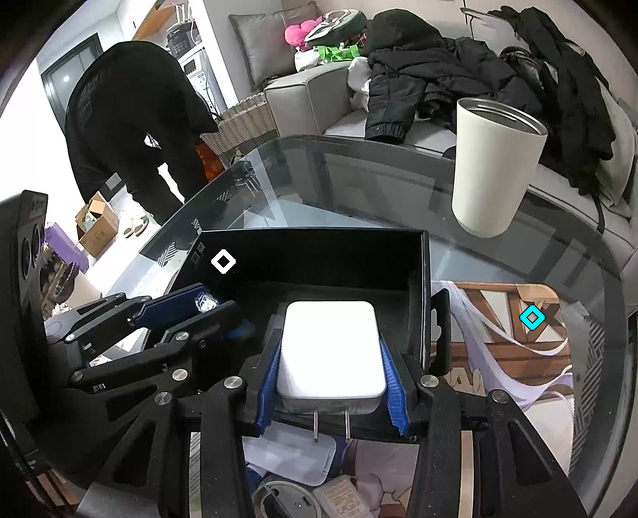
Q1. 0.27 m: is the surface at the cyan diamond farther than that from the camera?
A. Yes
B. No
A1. B

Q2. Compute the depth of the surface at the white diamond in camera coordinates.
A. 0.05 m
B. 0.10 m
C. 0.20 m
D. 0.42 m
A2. C

